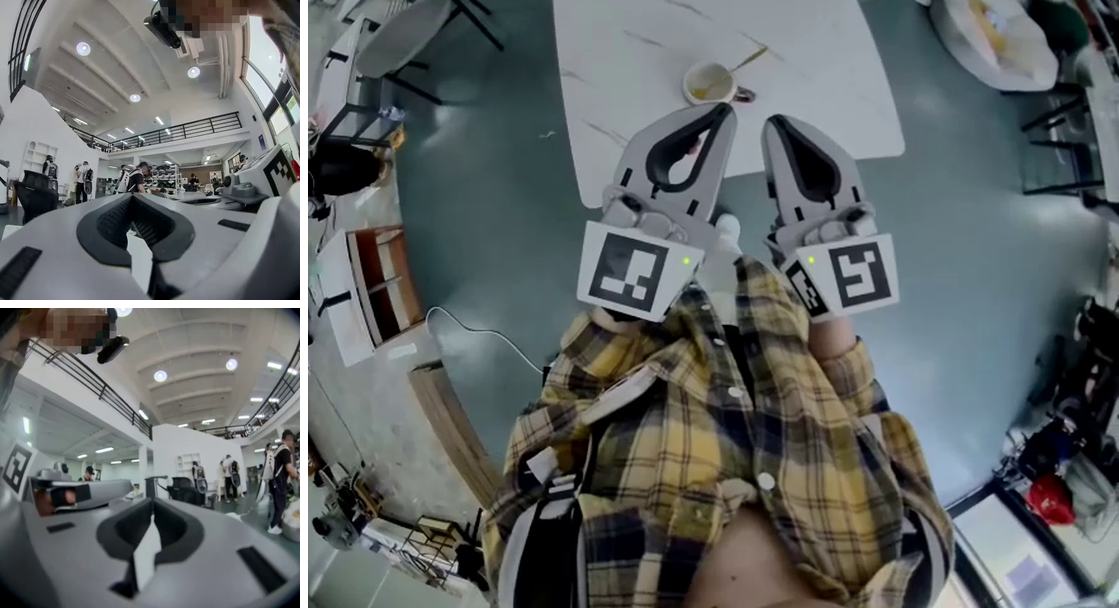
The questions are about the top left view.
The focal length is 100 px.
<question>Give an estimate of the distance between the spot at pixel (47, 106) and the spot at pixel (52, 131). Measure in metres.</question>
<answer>0.937 m</answer>
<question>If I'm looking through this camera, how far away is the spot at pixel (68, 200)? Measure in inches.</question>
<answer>36.6 in</answer>
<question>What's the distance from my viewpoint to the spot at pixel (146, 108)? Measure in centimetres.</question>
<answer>537.1 cm</answer>
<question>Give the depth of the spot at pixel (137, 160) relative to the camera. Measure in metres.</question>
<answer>4.823 m</answer>
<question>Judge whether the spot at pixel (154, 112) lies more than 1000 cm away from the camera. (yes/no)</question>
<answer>no</answer>
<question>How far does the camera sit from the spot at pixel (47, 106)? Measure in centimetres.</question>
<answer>195.2 cm</answer>
